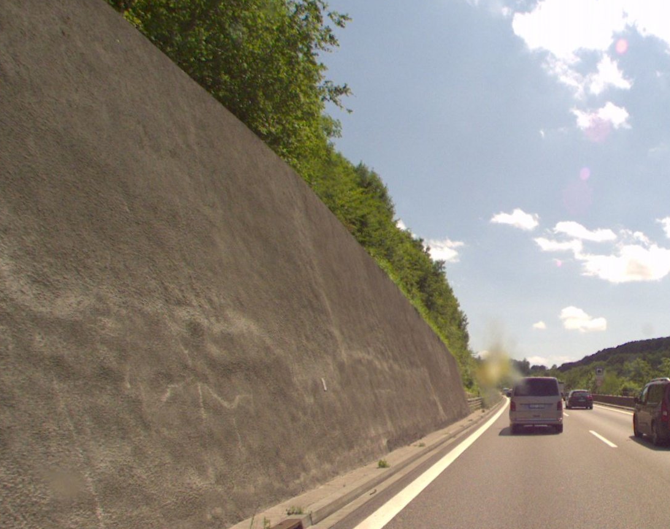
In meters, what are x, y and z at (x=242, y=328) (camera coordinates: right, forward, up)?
(-1.11, 8.43, -0.84)

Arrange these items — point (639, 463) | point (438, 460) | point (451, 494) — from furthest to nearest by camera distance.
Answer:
point (438, 460)
point (639, 463)
point (451, 494)

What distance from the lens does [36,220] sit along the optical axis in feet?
19.0

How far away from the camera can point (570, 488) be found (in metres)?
7.90

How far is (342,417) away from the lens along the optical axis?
1085 cm

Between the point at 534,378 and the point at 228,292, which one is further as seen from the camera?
the point at 534,378

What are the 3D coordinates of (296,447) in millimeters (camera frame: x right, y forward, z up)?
(-518, 8584, -2500)

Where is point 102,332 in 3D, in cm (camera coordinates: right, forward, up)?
(-186, 589, -62)

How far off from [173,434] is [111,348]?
0.97 m

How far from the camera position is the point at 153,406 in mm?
6089

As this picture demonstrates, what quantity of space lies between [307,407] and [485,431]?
1236cm

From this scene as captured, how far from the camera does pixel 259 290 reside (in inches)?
372

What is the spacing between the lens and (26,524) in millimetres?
4369

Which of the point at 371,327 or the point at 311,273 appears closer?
the point at 311,273

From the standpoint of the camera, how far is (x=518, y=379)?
18651 mm

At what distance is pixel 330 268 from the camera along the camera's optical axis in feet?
44.0

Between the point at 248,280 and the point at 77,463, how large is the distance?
448cm

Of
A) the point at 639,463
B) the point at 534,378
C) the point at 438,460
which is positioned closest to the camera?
the point at 639,463

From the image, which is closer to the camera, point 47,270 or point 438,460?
point 47,270

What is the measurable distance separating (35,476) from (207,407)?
2373mm

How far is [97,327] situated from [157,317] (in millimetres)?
929

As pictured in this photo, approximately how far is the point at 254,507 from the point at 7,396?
2995 millimetres

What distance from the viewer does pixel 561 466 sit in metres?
10.2
